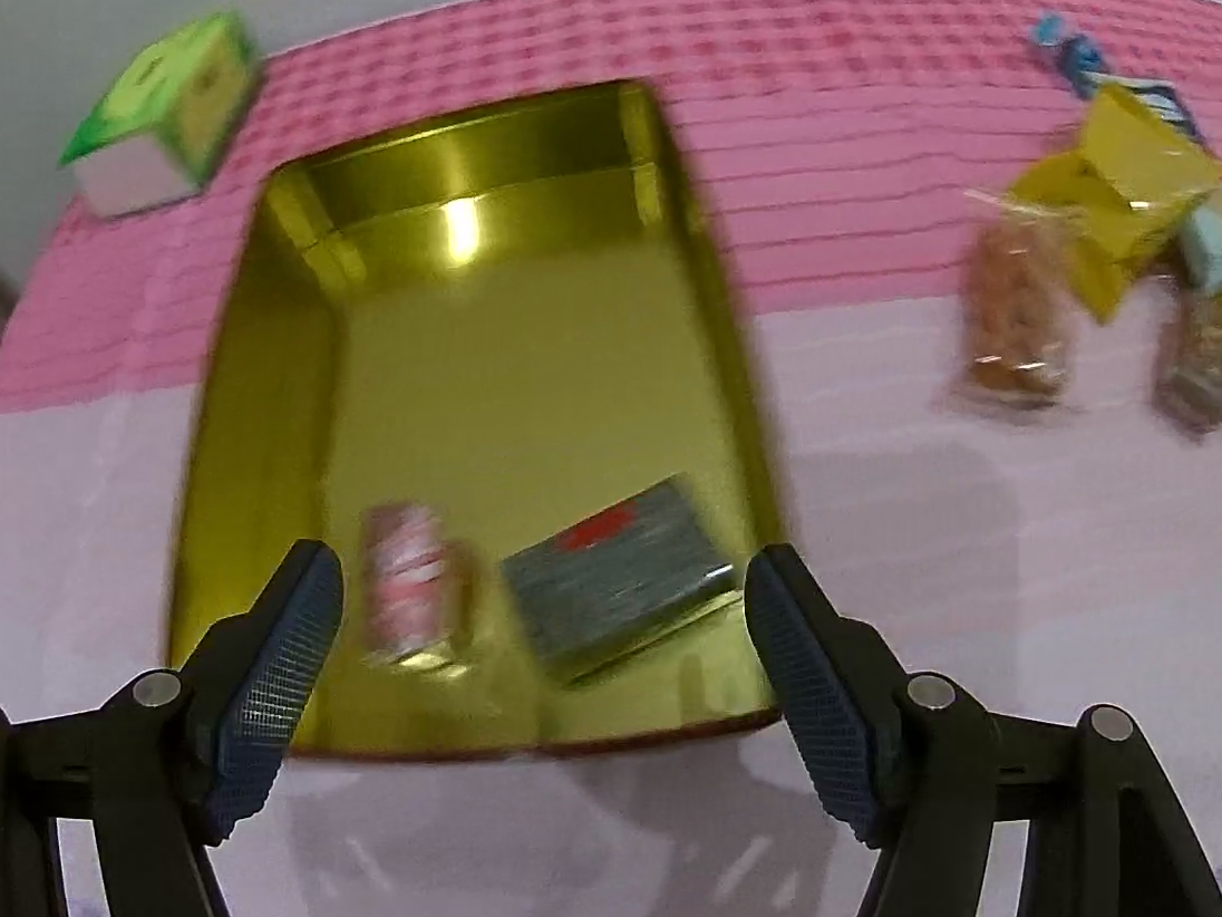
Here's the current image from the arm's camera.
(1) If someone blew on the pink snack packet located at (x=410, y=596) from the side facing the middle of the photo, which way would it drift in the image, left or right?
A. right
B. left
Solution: B
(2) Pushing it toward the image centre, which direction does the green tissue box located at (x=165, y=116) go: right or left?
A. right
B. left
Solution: A
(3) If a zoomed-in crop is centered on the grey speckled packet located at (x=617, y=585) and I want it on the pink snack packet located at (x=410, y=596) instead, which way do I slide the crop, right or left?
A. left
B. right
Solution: A
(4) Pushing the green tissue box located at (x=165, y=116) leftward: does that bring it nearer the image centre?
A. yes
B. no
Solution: B
